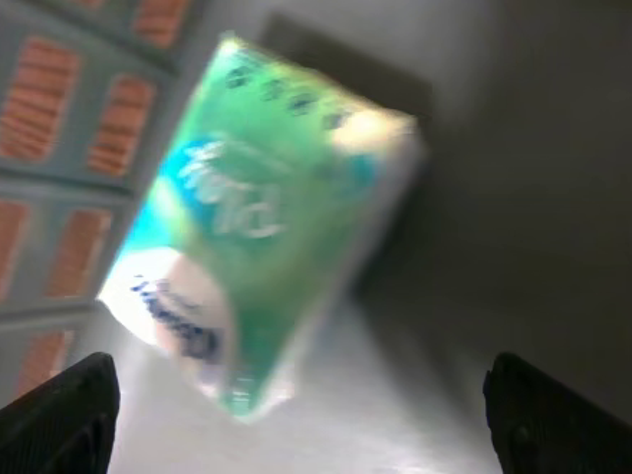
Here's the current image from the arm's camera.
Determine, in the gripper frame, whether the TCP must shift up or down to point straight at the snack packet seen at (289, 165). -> Up.
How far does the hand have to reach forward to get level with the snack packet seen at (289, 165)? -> About 2.1 centimetres.
